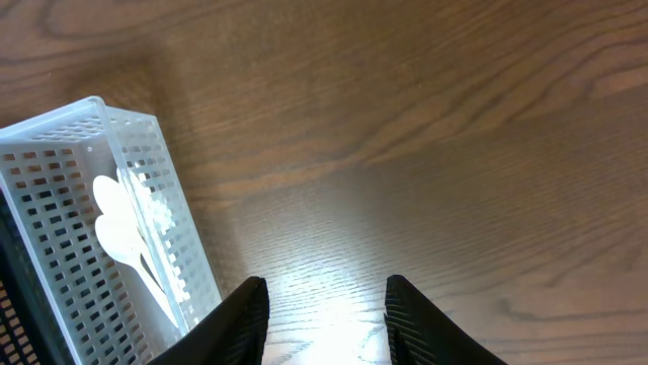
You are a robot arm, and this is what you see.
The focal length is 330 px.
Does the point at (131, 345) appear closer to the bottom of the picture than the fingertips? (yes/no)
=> Yes.
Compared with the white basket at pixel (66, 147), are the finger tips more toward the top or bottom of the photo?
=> The finger tips are nearer the bottom of the photo than the white basket at pixel (66, 147).
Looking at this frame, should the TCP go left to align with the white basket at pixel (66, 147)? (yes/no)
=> Yes.
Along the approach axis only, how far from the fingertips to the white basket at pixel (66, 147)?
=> About 26.3 centimeters, forward only.
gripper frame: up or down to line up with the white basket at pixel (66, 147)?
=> It's down in the gripper's frame.
